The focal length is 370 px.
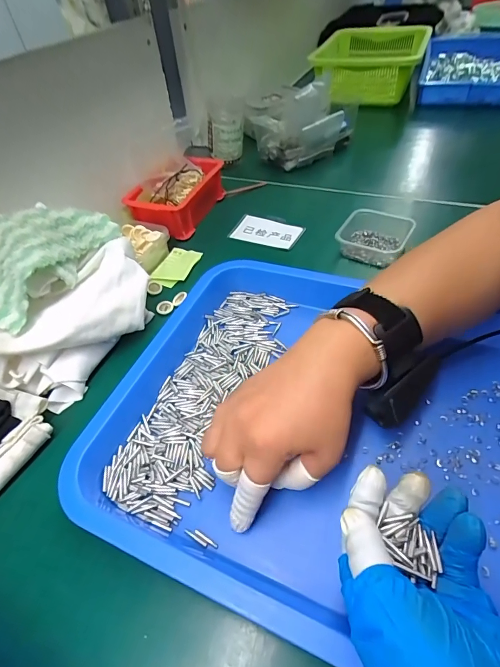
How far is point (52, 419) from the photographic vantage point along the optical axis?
1.125 ft

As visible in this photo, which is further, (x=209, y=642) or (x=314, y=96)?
(x=314, y=96)

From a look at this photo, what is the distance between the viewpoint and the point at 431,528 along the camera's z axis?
7.94 inches

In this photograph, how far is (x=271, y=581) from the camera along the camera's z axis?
0.241 meters

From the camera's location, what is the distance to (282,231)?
0.513 meters

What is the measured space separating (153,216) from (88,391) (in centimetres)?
26.3

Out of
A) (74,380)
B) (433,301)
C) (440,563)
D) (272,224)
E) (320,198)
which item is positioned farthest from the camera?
(320,198)

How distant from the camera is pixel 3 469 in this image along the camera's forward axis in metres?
0.292

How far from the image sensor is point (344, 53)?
1.054 meters

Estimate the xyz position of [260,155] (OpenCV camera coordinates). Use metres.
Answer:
(0.019, -0.325, 0.673)

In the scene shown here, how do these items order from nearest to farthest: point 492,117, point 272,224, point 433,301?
point 433,301 < point 272,224 < point 492,117

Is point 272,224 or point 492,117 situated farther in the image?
point 492,117

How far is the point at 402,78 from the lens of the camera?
0.798 meters

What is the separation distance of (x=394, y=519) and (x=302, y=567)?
7.7cm

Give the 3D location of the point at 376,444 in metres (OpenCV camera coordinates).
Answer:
(0.101, 0.089, 0.293)

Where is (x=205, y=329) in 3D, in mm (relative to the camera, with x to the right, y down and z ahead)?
(-48, -4, 399)

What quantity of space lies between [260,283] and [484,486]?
277 millimetres

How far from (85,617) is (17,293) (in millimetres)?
248

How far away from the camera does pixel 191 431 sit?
0.313 meters

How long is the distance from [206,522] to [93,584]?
3.27 inches

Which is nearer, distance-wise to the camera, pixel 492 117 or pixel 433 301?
pixel 433 301

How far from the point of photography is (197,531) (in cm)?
26.4

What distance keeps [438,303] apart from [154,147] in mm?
465
